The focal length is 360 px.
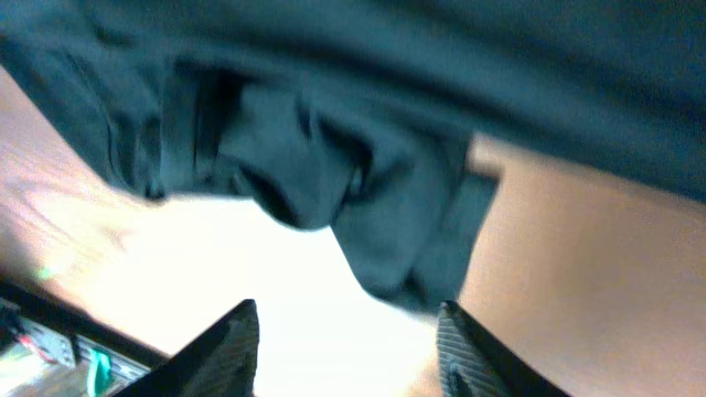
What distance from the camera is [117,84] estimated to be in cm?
25.7

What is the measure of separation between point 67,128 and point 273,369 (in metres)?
0.298

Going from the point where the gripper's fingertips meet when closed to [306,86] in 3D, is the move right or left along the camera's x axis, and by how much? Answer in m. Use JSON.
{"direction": "left", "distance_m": 0.027}

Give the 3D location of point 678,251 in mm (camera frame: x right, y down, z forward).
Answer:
(199, 33, 214)

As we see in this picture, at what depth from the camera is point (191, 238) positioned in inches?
12.53

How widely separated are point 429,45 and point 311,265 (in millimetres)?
188

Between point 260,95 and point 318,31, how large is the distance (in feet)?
0.181

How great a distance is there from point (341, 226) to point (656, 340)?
0.234 metres

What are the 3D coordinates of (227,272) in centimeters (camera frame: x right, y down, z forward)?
(-11.2, 7.0, 32.7)

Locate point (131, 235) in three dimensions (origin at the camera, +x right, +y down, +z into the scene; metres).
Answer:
(-0.207, 0.037, 0.338)

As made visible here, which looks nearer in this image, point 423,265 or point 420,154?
point 420,154

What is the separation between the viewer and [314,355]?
1.158 ft

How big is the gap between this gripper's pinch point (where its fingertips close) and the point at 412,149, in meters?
0.146

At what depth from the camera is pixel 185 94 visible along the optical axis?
9.16 inches

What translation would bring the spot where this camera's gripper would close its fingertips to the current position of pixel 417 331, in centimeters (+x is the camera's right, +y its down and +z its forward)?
(5.7, 7.9, 20.6)

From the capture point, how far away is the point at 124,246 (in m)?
0.349

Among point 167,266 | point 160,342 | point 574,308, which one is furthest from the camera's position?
point 160,342

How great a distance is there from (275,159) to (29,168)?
261 millimetres

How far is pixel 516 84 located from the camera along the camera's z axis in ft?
0.638

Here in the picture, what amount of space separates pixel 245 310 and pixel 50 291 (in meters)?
0.488

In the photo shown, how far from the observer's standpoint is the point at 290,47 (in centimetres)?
21.5

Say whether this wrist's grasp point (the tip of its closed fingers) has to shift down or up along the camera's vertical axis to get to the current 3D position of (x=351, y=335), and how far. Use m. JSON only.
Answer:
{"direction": "down", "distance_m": 0.091}

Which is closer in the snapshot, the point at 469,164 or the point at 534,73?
the point at 534,73

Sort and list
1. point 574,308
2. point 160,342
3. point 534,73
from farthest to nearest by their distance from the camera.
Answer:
point 160,342
point 574,308
point 534,73

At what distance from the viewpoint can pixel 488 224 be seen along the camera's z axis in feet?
0.781

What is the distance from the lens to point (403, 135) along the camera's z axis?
21.8cm

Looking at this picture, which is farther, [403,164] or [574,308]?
[574,308]
